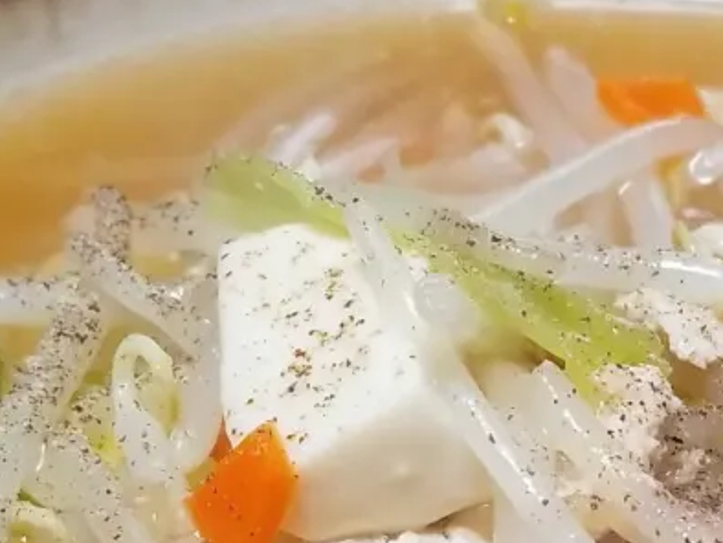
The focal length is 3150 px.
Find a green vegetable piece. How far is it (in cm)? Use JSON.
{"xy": [468, 272], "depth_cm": 27.3}
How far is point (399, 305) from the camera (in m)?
0.269
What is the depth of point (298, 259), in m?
0.276
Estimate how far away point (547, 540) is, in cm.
25.6
